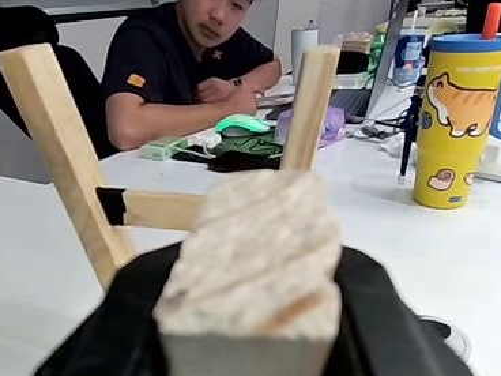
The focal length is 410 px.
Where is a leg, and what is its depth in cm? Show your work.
Pixel: (251, 284)
Edges: (165, 355), (326, 358)
Size in the image = sqrt((326 - 165)^2 + (358 - 355)^2) = 161 px
Real size: about 2.4 cm
Depth = focal length * real size / size in the image = 410 * 2.4 / 161 = 6.1 cm
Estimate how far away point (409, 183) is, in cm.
64.0
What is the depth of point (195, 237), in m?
0.073
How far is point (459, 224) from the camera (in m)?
0.517
